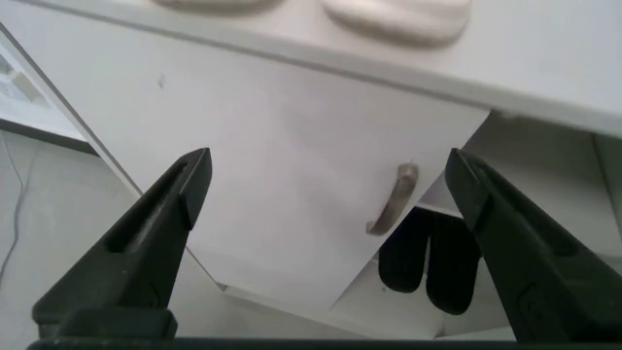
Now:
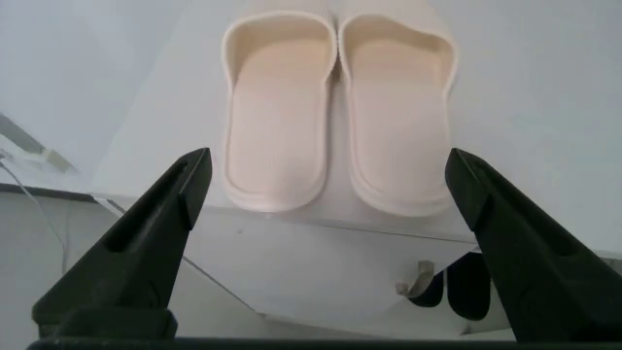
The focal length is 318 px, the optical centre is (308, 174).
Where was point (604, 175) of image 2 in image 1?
out of view
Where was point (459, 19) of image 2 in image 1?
out of view
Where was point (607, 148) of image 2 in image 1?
out of view
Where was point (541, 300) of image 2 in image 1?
on the gripper
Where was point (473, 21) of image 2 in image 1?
out of view
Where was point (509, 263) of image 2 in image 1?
on the gripper
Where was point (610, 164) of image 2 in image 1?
out of view
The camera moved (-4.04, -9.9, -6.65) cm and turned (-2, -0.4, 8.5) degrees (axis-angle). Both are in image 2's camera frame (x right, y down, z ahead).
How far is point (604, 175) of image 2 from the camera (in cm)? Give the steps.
In image 1: out of view, so can't triangulate
Depth by eye ≈ 22.7 cm
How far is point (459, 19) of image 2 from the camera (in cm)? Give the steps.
In image 1: out of view, so can't triangulate
Depth by eye ≈ 31.5 cm
